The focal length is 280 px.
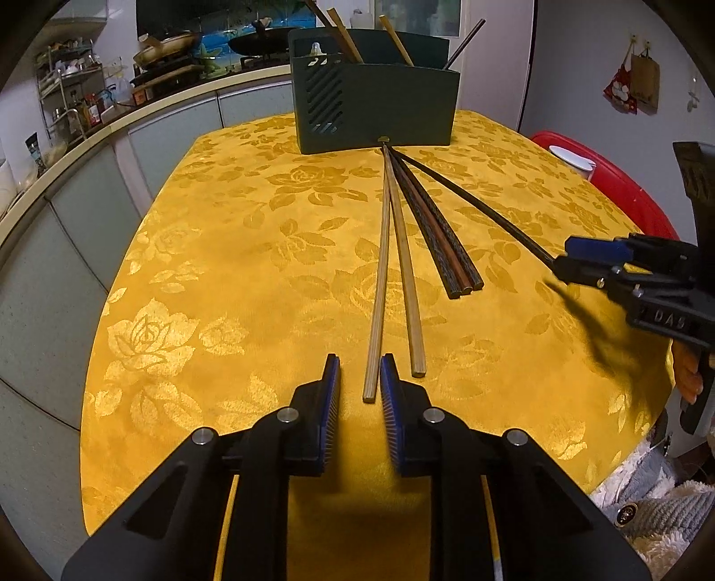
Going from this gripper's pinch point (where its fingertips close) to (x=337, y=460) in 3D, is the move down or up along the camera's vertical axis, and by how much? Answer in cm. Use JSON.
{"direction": "down", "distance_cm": 3.5}

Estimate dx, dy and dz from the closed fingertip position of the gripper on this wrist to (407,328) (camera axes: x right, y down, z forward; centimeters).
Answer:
(2.8, -1.8, 1.6)

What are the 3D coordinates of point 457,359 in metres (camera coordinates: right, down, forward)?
(0.052, 0.032, 0.133)

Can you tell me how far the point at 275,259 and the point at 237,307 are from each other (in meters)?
0.04

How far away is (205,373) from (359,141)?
12.21 inches

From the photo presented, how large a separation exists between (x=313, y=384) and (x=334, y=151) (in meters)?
0.30

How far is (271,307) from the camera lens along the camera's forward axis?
155mm

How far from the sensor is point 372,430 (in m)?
0.11

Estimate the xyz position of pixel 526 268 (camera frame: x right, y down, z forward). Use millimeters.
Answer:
(126, -21, 176)

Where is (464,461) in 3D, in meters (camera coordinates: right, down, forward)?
(0.028, 0.043, 0.059)

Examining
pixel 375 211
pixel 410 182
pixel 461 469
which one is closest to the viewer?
pixel 461 469

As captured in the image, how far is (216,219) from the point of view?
21.8 centimetres

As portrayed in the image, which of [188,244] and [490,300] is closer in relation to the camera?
[490,300]

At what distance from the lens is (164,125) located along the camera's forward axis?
65.0 cm

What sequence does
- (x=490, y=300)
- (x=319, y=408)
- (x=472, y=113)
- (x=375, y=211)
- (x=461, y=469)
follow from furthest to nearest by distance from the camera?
(x=472, y=113) > (x=375, y=211) > (x=490, y=300) > (x=319, y=408) > (x=461, y=469)

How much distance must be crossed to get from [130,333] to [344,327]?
0.15 m

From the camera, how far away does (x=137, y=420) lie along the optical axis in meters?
0.10

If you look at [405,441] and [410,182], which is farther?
[410,182]

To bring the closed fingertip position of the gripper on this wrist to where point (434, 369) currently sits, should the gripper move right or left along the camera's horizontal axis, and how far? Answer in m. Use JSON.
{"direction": "right", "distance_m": 0.039}

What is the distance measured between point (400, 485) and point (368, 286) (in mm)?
110

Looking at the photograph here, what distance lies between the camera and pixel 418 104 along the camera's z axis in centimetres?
28.0

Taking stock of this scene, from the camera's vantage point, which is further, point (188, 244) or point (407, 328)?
point (188, 244)

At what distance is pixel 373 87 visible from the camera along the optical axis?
0.829 ft

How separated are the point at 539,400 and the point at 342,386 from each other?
0.342 ft

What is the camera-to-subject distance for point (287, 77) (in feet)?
2.30

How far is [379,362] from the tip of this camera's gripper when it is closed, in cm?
1.2

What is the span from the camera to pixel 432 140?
32.7 centimetres
